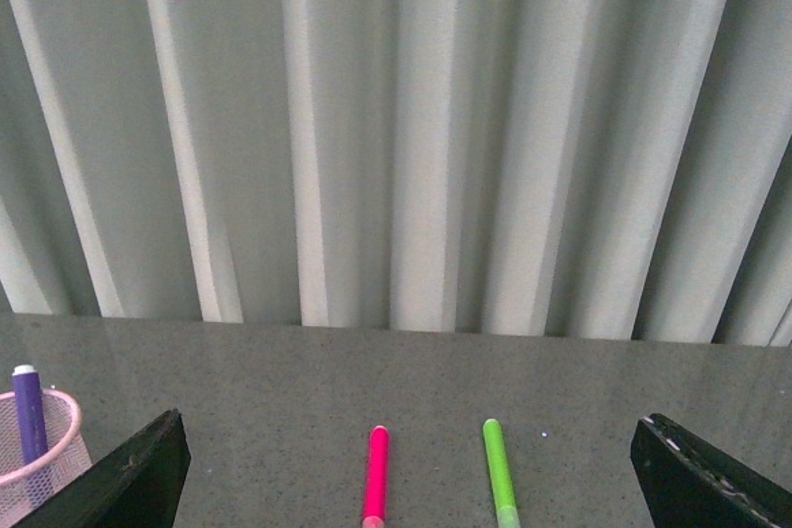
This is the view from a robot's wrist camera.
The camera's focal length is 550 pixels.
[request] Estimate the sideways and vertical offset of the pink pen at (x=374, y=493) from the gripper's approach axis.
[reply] Right: 0.2 in, then down: 10.2 in
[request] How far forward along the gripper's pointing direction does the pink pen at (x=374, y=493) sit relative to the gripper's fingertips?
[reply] ~8.3 in
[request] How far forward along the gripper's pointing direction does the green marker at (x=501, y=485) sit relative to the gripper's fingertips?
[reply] ~8.6 in
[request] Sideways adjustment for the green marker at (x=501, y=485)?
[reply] Right: 4.1 in
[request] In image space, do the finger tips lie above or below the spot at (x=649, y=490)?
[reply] Above
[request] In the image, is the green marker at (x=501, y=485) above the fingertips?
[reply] No
